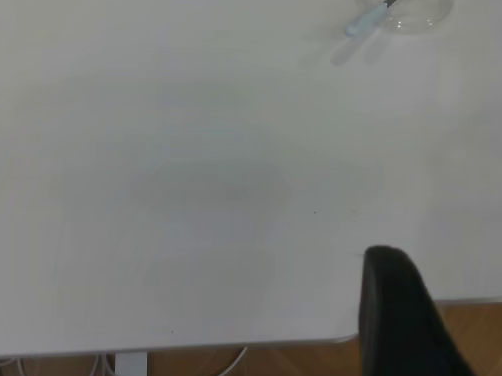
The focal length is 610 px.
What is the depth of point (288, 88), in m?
0.53
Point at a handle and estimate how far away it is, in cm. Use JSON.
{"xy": [368, 19], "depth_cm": 56.2}
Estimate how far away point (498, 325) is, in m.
1.11
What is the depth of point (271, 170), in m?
0.50
